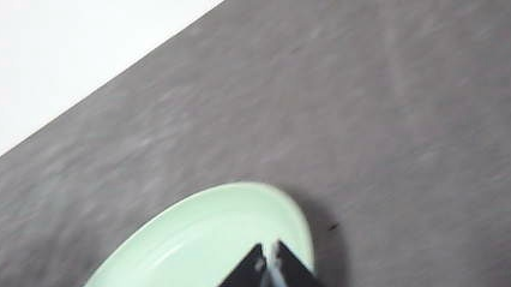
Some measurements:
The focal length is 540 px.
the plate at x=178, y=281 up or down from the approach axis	Down
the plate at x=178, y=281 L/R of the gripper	Left
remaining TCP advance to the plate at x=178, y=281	7.3 inches
